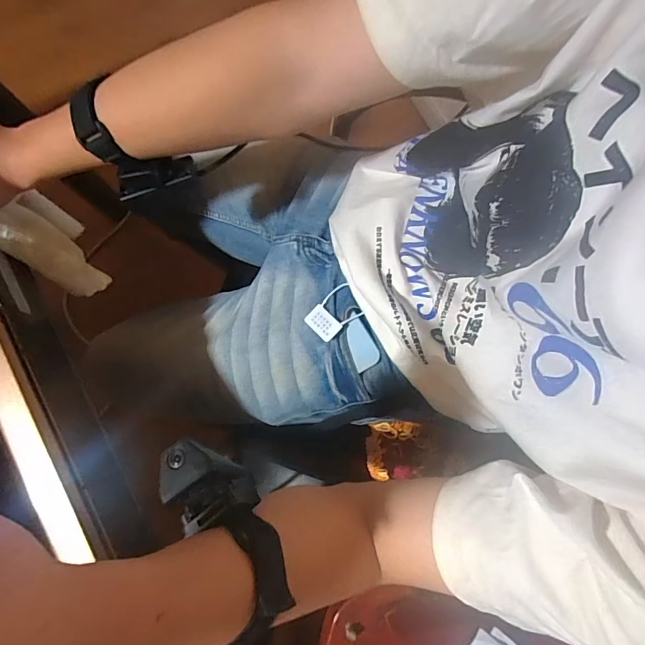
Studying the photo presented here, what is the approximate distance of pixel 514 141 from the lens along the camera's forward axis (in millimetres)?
304

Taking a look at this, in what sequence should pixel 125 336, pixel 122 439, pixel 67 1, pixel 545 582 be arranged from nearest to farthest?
pixel 545 582, pixel 122 439, pixel 125 336, pixel 67 1

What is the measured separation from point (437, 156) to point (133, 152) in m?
0.251

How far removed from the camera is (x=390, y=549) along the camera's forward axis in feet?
0.973

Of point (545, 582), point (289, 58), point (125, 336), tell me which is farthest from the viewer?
point (125, 336)

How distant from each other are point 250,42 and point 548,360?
0.943 feet

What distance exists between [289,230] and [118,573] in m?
0.412

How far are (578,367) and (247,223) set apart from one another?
0.430 metres

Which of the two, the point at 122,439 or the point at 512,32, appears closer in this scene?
the point at 512,32

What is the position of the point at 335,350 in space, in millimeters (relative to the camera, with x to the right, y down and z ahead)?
(14, 32, 459)

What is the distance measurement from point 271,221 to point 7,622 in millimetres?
481

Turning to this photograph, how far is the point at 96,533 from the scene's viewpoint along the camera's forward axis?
299mm

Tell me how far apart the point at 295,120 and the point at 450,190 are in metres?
0.174

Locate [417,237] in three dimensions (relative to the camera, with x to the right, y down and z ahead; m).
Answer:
(0.093, -0.083, 0.401)

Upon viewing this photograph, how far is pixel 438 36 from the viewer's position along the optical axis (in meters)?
0.231

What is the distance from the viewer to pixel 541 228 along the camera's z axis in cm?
26.2

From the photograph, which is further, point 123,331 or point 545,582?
point 123,331

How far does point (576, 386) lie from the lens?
10.18 inches

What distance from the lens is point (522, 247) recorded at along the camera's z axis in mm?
277

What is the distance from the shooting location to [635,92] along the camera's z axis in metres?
0.207

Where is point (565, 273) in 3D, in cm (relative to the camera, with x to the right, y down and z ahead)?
(14.1, -2.9, 23.6)

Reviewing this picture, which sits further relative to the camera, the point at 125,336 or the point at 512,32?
the point at 125,336

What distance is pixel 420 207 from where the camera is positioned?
1.324 ft
